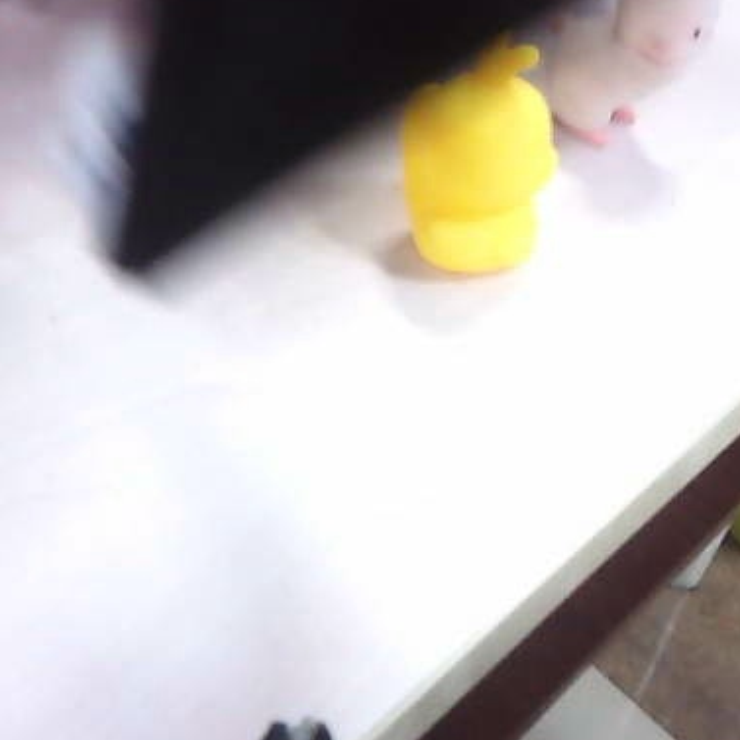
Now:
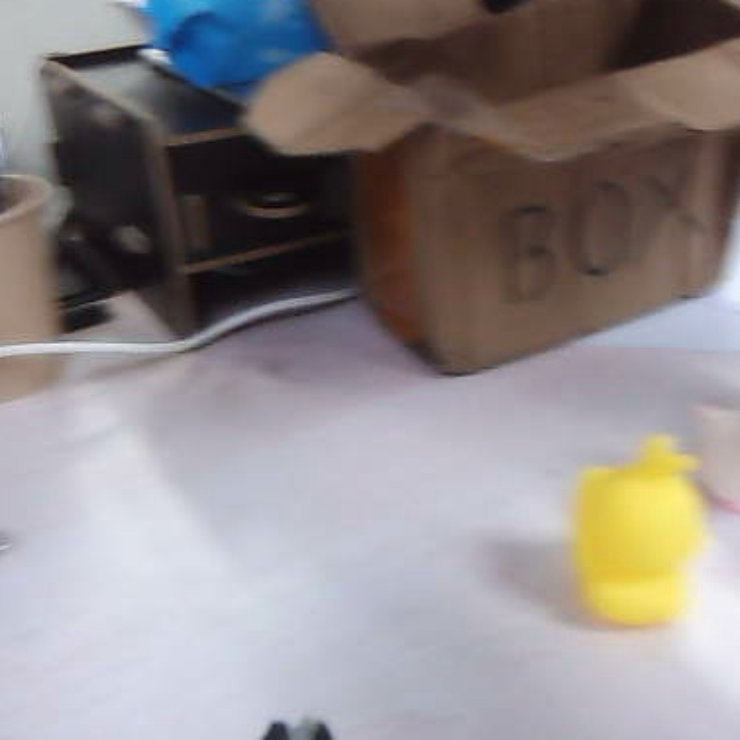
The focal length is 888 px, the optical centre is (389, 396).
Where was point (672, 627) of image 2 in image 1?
[520, 271]
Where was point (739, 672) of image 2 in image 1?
[587, 312]
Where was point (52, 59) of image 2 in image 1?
out of view
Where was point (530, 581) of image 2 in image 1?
[356, 233]
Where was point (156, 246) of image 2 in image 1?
out of view
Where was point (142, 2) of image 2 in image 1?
out of view
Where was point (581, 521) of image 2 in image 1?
[411, 148]
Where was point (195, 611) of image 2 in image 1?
out of view
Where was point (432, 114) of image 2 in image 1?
out of view
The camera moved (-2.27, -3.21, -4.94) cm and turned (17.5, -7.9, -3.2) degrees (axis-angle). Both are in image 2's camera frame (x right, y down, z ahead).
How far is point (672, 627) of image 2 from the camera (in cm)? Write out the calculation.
Match in image 1: (520, 271)
Lens distortion: small
With the camera's turn undone = (520, 271) rotated by (-17.5, 7.9, 3.2) degrees = (650, 556)
Disparity in y = 556 - 627 = -71 px
Pixels from centre = 556 - 396 = 160 px
Depth = (focal length × move down - pixels from centre × move ahead) / disparity = (888 × (-3.21) - 160 × (-4.94)) / (-71) = (-2850.48 - (-790.4)) / (-71) = -2060.08 / (-71) = 29.0 cm
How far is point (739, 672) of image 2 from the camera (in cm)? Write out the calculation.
Match in image 1: (587, 312)
Lens distortion: small
With the camera's turn undone = (587, 312) rotated by (-17.5, 7.9, 3.2) degrees = (724, 605)
Disparity in y = 605 - 672 = -67 px
Pixels from centre = 605 - 396 = 209 px
Depth = (focal length × move down - pixels from centre × move ahead) / disparity = (888 × (-3.21) - 209 × (-4.94)) / (-67) = (-2850.48 - (-1032.46)) / (-67) = -1818.02 / (-67) = 27.1 cm
